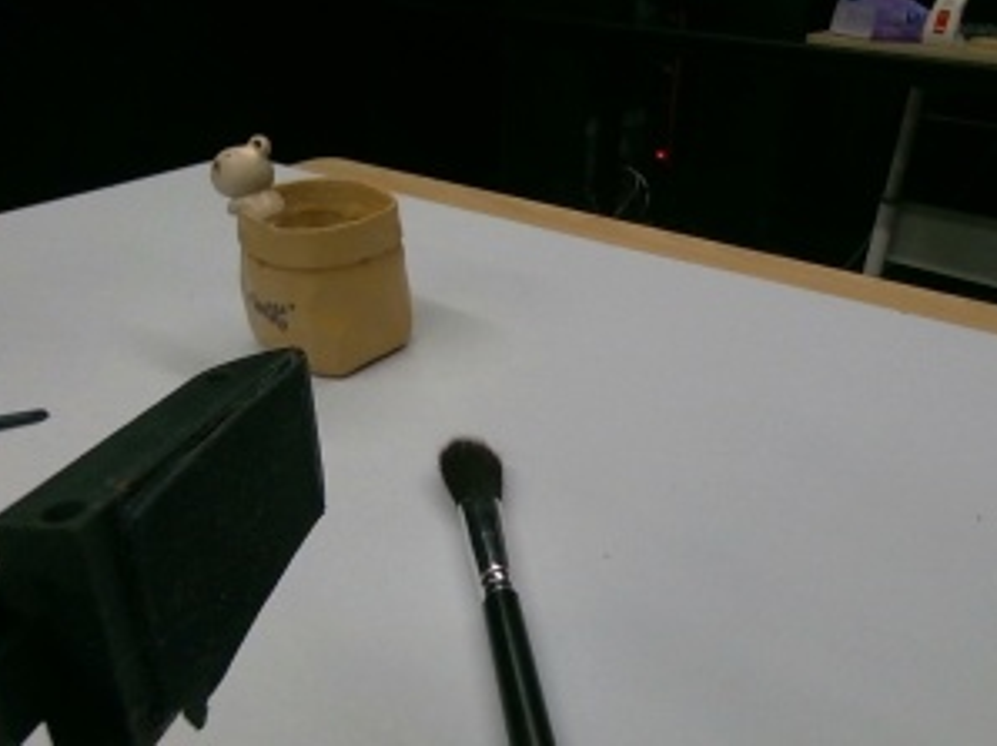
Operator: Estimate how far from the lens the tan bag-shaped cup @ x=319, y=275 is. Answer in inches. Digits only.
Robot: 12.8
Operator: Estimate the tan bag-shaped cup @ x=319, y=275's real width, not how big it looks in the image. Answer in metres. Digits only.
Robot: 0.076
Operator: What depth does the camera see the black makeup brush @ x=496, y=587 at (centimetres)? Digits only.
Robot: 22.5
